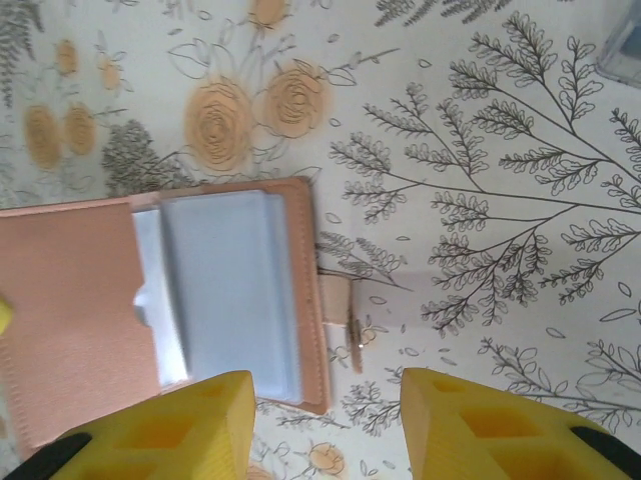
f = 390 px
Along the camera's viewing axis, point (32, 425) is 15.9 cm out.
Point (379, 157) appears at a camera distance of 14.3 cm.
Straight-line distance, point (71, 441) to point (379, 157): 11.9 cm.
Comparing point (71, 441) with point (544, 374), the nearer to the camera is point (71, 441).
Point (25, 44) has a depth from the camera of 23.3 cm.
